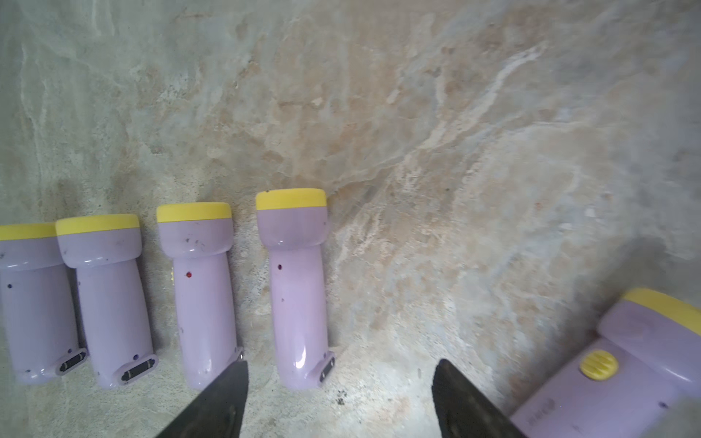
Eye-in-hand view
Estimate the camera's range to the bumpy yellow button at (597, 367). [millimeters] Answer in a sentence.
In camera coordinates, the bumpy yellow button at (597, 367) has a depth of 138 mm.
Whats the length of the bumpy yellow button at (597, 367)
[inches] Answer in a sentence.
End to end, the bumpy yellow button at (597, 367) spans about 0.7 in.
